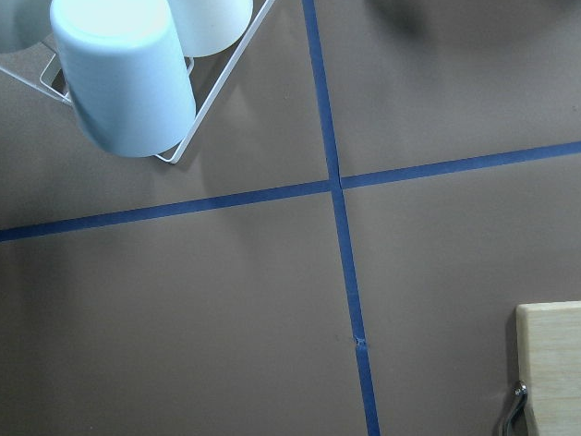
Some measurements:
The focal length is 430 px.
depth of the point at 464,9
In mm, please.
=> Relative to the camera, the point at 464,9 sits at a depth of 360mm.
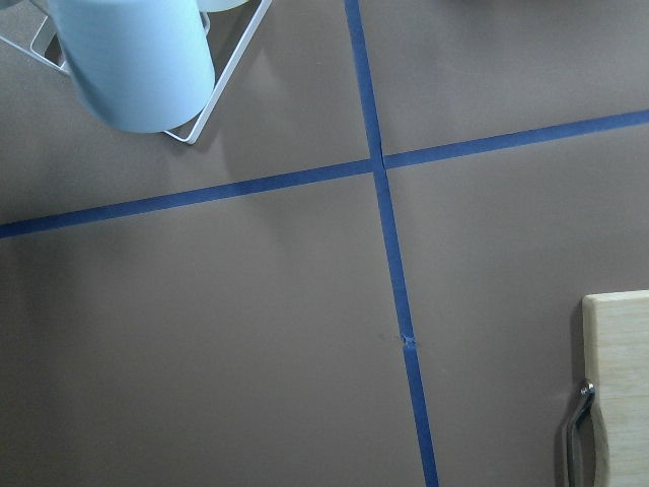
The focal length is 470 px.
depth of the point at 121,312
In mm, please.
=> Relative to the camera, the point at 121,312 sits at a depth of 359mm.
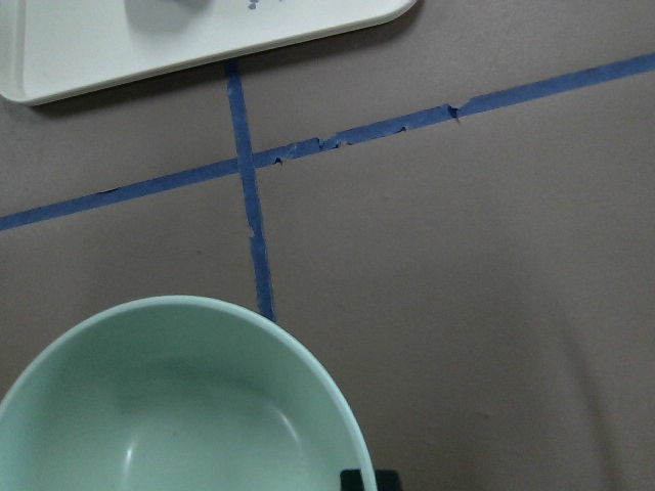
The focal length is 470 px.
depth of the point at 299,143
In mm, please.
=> Relative to the camera, the point at 299,143 sits at a depth of 290mm.
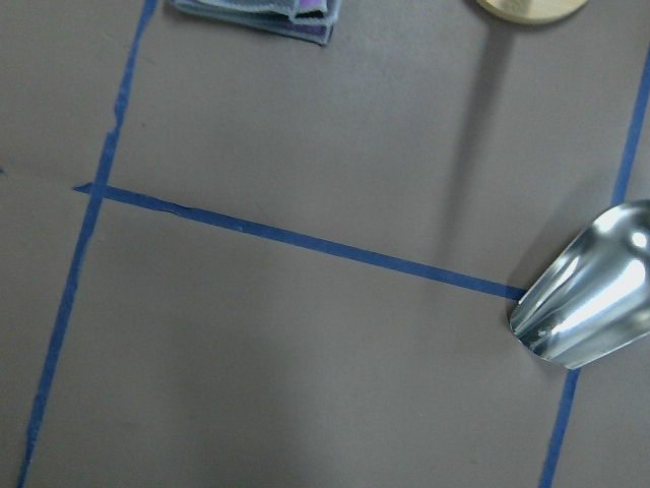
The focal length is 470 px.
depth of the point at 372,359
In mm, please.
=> Relative to the camera, the point at 372,359 sits at a depth of 371mm.
